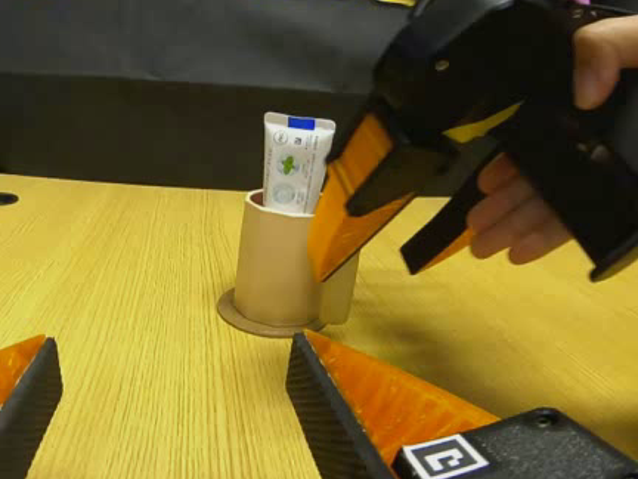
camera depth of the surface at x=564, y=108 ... 188 millimeters
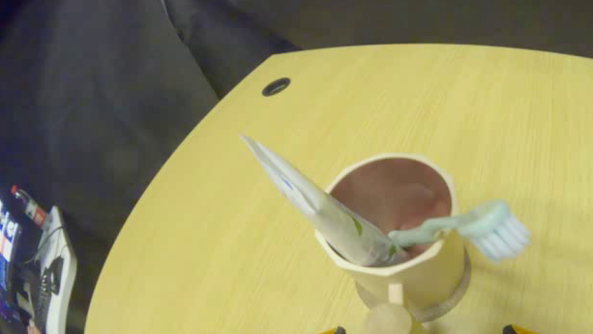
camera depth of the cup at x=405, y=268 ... 125 millimeters
